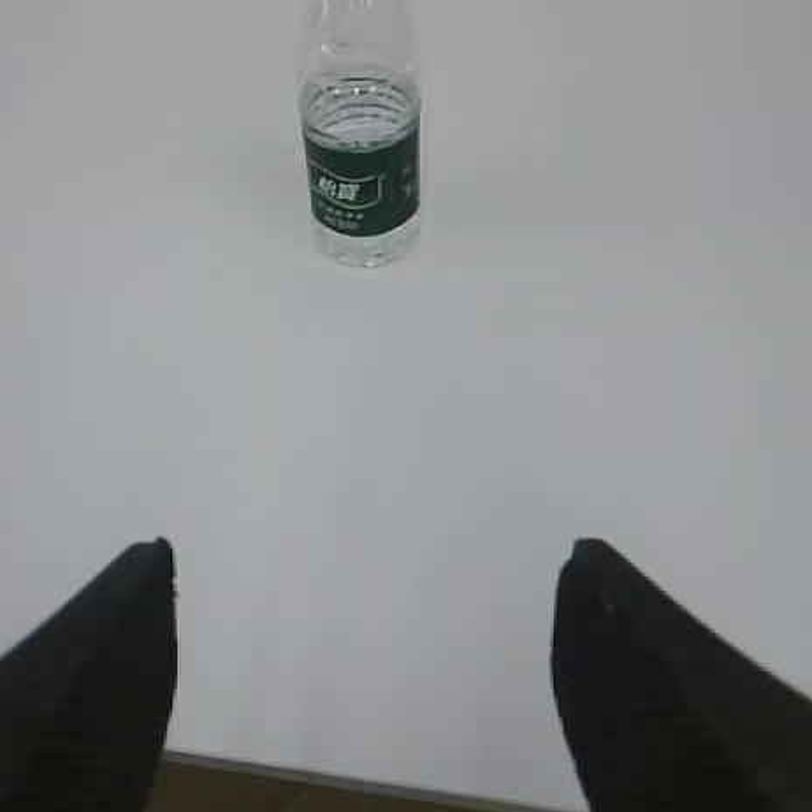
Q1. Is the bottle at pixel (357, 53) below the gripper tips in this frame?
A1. No.

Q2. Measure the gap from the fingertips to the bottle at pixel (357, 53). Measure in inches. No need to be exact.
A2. Roughly 12 inches.

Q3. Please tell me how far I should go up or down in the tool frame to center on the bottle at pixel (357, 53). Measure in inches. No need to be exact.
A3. Up: 2 inches.

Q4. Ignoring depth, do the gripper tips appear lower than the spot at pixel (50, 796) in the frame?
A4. No.

